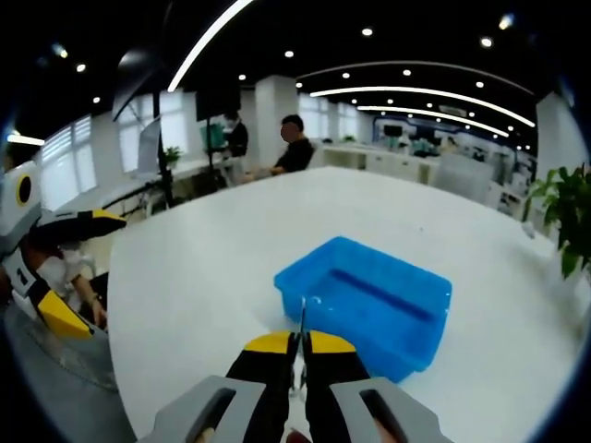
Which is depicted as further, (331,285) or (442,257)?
(442,257)

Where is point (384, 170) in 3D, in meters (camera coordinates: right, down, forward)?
(1.143, -0.853, 2.310)

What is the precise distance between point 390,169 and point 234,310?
8.453 ft

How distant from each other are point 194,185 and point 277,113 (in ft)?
6.390

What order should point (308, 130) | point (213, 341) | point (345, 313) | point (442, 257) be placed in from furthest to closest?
point (308, 130) → point (442, 257) → point (345, 313) → point (213, 341)

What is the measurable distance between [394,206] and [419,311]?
407 millimetres

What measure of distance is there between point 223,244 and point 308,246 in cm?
17.0

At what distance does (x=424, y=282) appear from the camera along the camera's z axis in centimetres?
19.5

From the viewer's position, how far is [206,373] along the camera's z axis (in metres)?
0.146

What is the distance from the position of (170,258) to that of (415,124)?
17.359ft

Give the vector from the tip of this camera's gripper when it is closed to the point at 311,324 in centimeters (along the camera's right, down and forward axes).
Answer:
(1.0, 3.2, 6.3)

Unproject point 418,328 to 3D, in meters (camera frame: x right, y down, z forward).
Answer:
(0.144, 0.112, 0.182)

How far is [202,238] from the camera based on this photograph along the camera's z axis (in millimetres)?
394

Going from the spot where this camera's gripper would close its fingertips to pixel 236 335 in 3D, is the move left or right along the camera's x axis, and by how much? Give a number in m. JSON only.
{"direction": "left", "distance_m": 0.074}

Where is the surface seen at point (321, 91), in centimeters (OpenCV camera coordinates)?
(56.6, -342.2, 374.6)

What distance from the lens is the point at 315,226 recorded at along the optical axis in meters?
0.427

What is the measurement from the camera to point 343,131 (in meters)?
4.726

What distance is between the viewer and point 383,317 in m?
0.206

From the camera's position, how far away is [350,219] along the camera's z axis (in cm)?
45.9

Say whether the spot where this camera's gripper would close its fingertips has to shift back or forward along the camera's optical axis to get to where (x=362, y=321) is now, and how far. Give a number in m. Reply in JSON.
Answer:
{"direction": "forward", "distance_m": 0.078}

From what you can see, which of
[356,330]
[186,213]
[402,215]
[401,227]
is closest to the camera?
[356,330]

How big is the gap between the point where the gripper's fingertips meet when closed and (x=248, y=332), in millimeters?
106

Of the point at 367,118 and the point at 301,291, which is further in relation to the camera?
the point at 367,118

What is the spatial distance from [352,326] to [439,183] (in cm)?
141.5

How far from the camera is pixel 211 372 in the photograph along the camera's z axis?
0.148 meters

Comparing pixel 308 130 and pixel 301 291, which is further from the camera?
pixel 308 130

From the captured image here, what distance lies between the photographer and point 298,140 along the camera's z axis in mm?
1754
